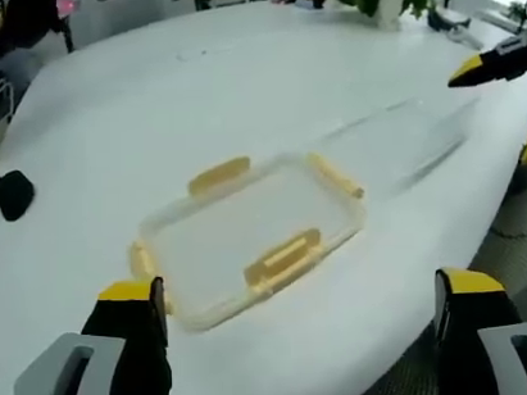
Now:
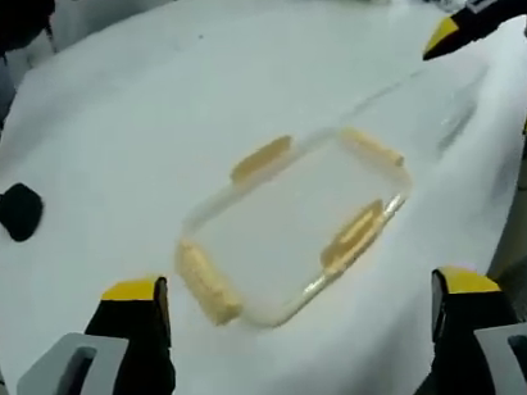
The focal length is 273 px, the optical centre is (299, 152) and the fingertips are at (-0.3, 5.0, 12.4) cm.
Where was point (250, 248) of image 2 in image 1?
[194, 256]
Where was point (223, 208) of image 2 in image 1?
[180, 217]
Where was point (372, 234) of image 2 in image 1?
[307, 261]
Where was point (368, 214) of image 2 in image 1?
[300, 242]
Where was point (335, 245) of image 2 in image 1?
[259, 266]
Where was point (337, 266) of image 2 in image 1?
[264, 286]
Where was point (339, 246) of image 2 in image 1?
[264, 268]
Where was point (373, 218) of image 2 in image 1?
[307, 247]
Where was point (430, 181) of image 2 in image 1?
[387, 215]
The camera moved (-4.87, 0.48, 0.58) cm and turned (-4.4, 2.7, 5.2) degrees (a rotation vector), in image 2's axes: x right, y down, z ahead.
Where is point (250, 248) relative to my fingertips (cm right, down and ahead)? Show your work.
Match in image 1: (194, 256)
Lens distortion: too large to triangulate
Depth by eye ~ 19.0 cm
Right of the camera ~ -3.6 cm
Down from the camera ~ 7.1 cm
Offset = (right, down, depth) - fingertips = (-3.6, 7.1, 19.0) - (-0.3, 5.0, 12.4) = (-3.3, 2.1, 6.6) cm
Would closing now pinch that exact spot? no
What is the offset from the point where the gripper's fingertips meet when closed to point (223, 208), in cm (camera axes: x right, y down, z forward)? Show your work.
Match in image 1: (180, 217)
Lens distortion: too large to triangulate
Depth by eye ~ 21.6 cm
Right of the camera ~ -6.2 cm
Down from the camera ~ 4.6 cm
Offset = (right, down, depth) - fingertips = (-6.2, 4.6, 21.6) - (-0.3, 5.0, 12.4) = (-5.9, -0.4, 9.2) cm
Would closing now pinch that exact spot? no
